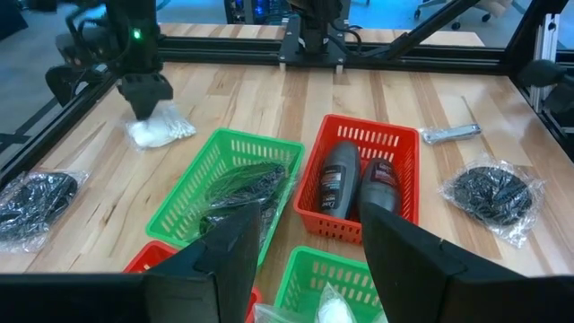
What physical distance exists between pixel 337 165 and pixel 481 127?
0.861 ft

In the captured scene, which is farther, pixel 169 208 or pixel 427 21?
pixel 427 21

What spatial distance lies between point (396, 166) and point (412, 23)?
277.7 cm

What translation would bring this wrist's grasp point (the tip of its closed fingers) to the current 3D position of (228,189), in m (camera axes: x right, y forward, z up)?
(-0.072, 0.189, -0.007)

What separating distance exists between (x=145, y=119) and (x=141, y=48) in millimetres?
102

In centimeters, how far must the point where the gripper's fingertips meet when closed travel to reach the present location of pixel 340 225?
17.1

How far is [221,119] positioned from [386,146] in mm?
252

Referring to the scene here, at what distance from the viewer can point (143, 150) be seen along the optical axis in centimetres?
41.4

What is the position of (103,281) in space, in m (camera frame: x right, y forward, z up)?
(-0.022, 0.034, -0.014)

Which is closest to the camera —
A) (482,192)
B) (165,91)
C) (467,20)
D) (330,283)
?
(330,283)

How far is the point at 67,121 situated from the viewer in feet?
1.462

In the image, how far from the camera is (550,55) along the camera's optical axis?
1.479ft

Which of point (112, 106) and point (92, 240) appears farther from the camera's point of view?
point (112, 106)

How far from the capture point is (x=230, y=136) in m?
0.353

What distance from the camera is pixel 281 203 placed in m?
0.274

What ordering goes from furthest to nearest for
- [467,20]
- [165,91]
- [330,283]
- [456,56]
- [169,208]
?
1. [467,20]
2. [456,56]
3. [165,91]
4. [169,208]
5. [330,283]

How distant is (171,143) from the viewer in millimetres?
424

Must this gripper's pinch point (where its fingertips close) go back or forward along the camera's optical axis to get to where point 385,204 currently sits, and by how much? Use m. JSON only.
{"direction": "forward", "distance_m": 0.182}

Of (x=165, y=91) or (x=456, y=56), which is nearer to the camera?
(x=165, y=91)

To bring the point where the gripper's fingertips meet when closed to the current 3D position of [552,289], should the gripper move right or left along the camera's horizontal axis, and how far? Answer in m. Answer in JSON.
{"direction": "right", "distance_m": 0.025}

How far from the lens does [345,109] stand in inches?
18.50

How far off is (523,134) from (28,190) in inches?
26.45

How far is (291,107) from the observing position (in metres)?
0.477

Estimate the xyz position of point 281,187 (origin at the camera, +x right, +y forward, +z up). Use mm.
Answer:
(-8, 291, -23)

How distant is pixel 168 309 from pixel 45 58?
3318 millimetres

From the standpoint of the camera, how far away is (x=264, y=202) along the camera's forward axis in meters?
0.272

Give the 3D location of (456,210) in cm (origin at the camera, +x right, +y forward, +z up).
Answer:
(19.4, 33.5, -5.4)
